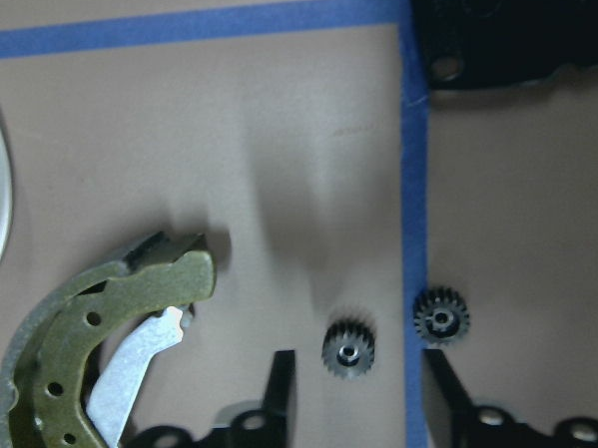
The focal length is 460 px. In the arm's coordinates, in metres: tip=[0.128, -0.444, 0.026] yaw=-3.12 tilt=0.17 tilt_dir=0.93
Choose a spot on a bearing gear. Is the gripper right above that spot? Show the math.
Bearing gear: pixel (440, 310)
Going straight down, the gripper lands at: (360, 331)
Gap right in the image ≈ 0.031 m
Gap up in the image ≈ 0.011 m
Image right, in the arm's axes = (cos(yaw), sin(yaw)) = (cos(-3.12), sin(-3.12)) = (-1.000, -0.022)
Image up, in the arm's axes = (-sin(yaw), cos(yaw)) = (0.022, -1.000)
Move = gap right × image right + gap up × image up = 0.031 × (-1.000, -0.022) + 0.011 × (0.022, -1.000) = (-0.031, -0.012) m
Goal = tip + move = (0.128, -0.444) + (-0.031, -0.012) = (0.097, -0.456) m
Length of the move = √((-0.031)² + (-0.012)²) = 0.033 m
Lined up (within 0.02 m)? 0.033 ≥ 0.02, so no
